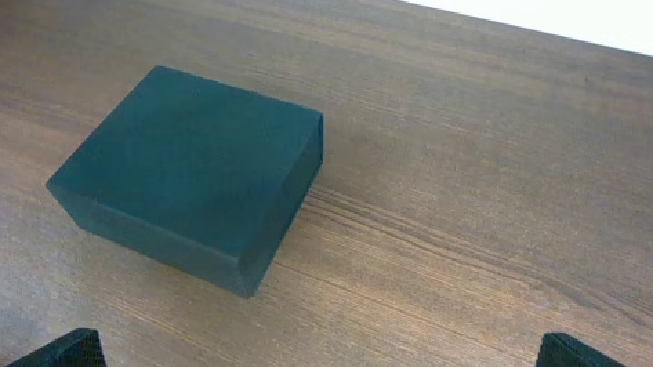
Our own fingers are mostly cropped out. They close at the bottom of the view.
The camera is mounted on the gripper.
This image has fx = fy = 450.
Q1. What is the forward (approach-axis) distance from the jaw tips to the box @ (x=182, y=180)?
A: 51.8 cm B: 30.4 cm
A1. B: 30.4 cm

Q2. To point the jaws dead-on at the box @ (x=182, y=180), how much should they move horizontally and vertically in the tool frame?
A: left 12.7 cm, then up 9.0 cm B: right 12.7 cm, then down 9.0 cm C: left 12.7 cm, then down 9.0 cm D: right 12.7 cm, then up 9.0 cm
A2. C: left 12.7 cm, then down 9.0 cm

